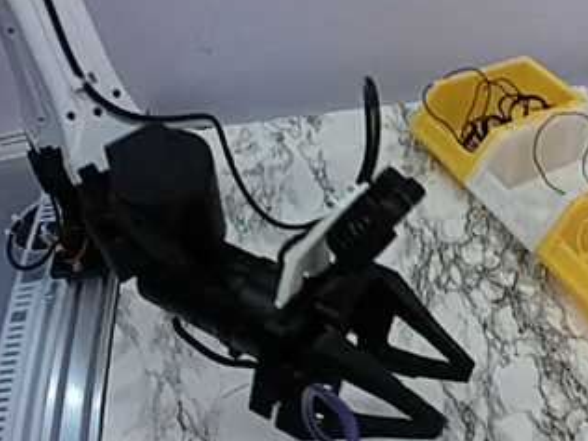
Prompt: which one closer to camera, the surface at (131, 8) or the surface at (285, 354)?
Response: surface at (285, 354)

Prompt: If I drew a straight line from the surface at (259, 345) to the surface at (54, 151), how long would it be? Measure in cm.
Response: 36.1

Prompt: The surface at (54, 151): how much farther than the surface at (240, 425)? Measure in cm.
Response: 8.3

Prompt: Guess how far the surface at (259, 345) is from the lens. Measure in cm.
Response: 34.9

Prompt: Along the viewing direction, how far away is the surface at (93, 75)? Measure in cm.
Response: 40.1

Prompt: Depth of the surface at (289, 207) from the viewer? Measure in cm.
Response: 71.6

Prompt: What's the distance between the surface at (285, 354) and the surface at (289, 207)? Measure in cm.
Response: 39.5

